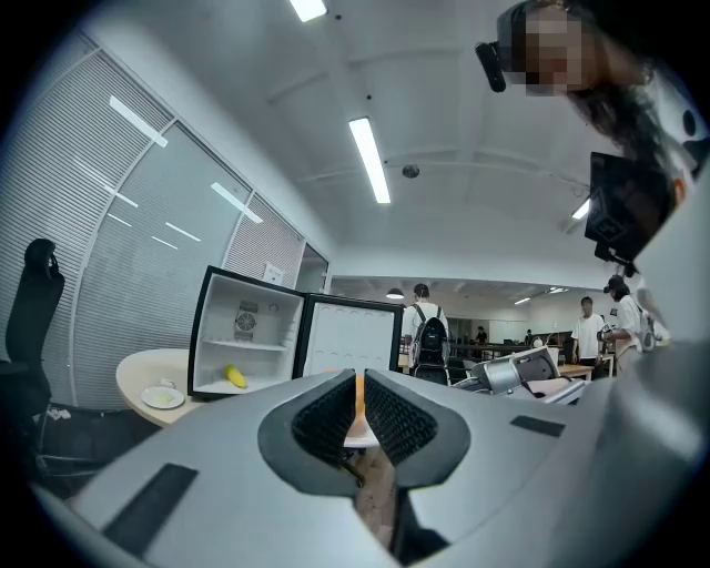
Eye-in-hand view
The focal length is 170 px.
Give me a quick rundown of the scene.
It's an office-like room with a high white ceiling, strip lights and glass partitions with blinds on the left. A small fridge-like box with a black frame and white interior sits on a light round-edged table, with a yellow banana-like item inside and a small white plate nearby. Several people are around, including one with a black backpack in the background and one close by at the upper right.
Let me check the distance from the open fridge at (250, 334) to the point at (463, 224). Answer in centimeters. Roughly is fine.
Roughly 322 cm.
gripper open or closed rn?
Nearly closed, with just a narrow gap between the jaw tips.
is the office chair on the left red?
No, it's black.
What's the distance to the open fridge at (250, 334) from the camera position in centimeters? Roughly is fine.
The open fridge at (250, 334) sits about 65 cm away.
